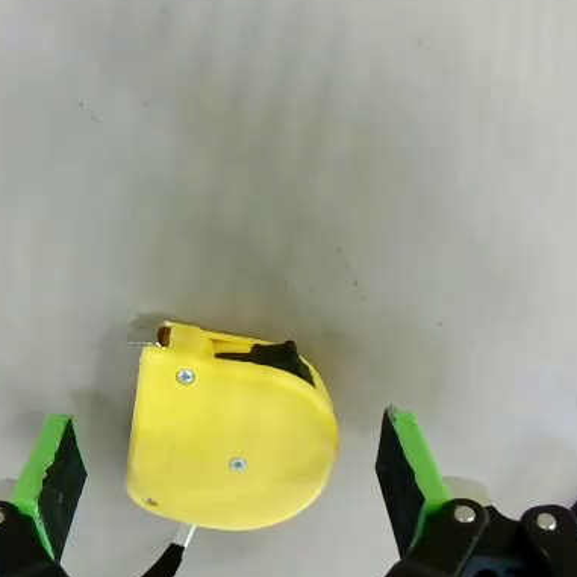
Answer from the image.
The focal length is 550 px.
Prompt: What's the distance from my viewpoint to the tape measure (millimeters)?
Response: About 135 millimeters

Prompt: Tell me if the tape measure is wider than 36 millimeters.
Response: Yes

